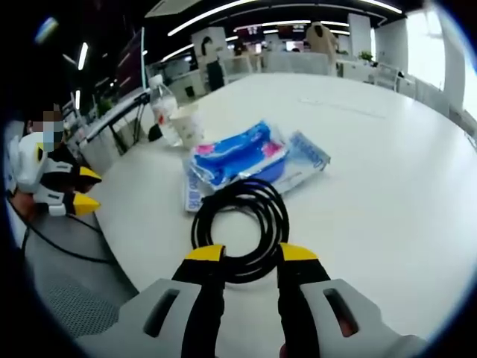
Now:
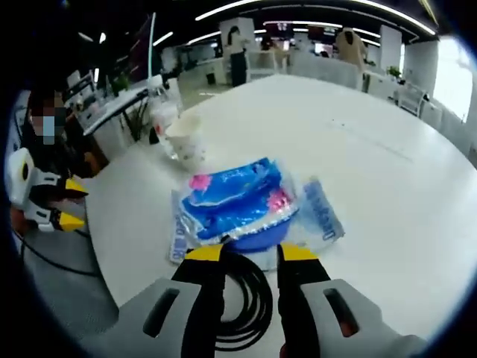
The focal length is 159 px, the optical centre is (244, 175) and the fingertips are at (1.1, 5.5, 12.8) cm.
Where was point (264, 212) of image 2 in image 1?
[262, 158]
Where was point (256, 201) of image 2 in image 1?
[253, 150]
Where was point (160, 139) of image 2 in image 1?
[163, 129]
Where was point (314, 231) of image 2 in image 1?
[305, 164]
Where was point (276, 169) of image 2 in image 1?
[265, 126]
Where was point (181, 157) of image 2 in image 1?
[184, 138]
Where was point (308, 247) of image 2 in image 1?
[302, 176]
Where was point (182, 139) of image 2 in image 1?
[185, 120]
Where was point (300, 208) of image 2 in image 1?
[290, 151]
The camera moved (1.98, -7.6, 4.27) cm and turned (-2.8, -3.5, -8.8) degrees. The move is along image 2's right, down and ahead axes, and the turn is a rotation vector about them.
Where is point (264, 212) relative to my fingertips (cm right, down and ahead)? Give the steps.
Same point in image 1: (262, 158)
Lens distortion: small
Corrected for the turn = (262, 158) rotated by (2.8, 3.5, 8.8) degrees = (275, 154)
Disparity in y = 154 - 212 = -58 px
Pixels from centre = 154 - 175 = -21 px
Depth = (focal length * move down - pixels from centre * move ahead) / disparity = (159 * (-7.6) - (-21) * 4.27) / (-58) = (-1208.4 - (-89.67)) / (-58) = -1118.73 / (-58) = 19.3 cm
Right of the camera = (x - centre x) * depth / focal length = (264 - 244) * 19.3 / 159 = 2.4 cm
Down from the camera = (y - centre y) * depth / focal length = (212 - 175) * 19.3 / 159 = 4.5 cm
From the fingertips = (right, down, depth) - fingertips = (2.4, 4.5, 19.3) - (1.1, 5.5, 12.8) = (1.3, -1.0, 6.5) cm
Between the fingers? no
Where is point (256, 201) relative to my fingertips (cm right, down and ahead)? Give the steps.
Same point in image 1: (253, 150)
Lens distortion: small
Corrected for the turn = (253, 150) rotated by (2.8, 3.5, 8.8) degrees = (267, 144)
Disparity in y = 144 - 201 = -57 px
Pixels from centre = 144 - 175 = -31 px
Depth = (focal length * move down - pixels from centre * move ahead) / disparity = (159 * (-7.6) - (-31) * 4.27) / (-57) = (-1208.4 - (-132.37)) / (-57) = -1076.03 / (-57) = 18.9 cm
Right of the camera = (x - centre x) * depth / focal length = (256 - 244) * 18.9 / 159 = 1.4 cm
Down from the camera = (y - centre y) * depth / focal length = (201 - 175) * 18.9 / 159 = 3.1 cm
From the fingertips = (right, down, depth) - fingertips = (1.4, 3.1, 18.9) - (1.1, 5.5, 12.8) = (0.3, -2.4, 6.1) cm
Between the fingers? no
